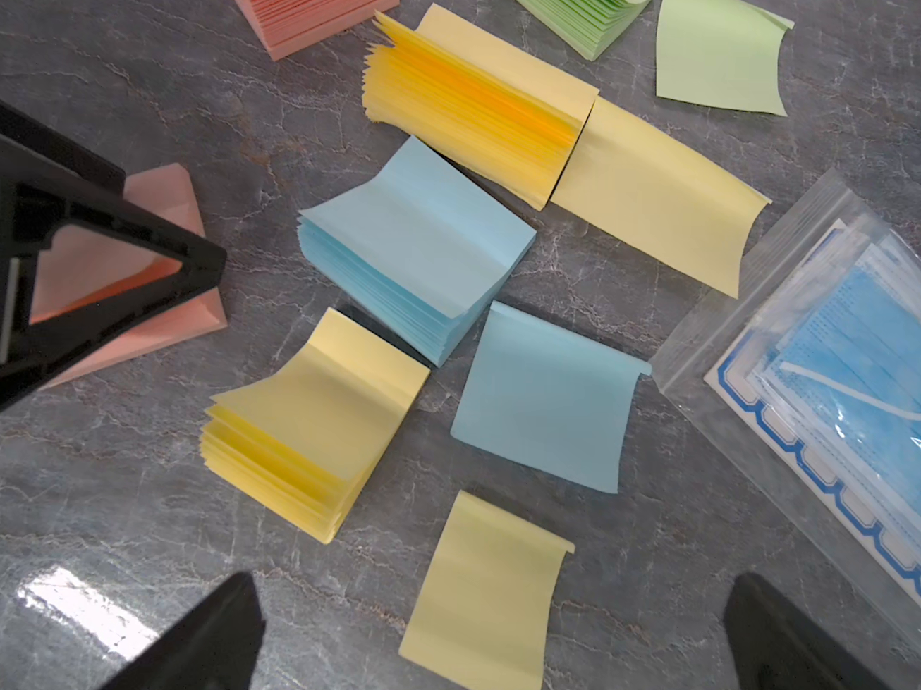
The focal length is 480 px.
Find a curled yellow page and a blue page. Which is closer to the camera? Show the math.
Curled yellow page: at (482, 611), depth ≈ 19.2 cm
Blue page: at (547, 393), depth ≈ 22.6 cm
Depths: 19.2 < 22.6
Closer to the camera: curled yellow page
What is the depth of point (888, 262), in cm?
25.7
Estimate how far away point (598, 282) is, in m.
0.249
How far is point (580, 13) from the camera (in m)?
0.270
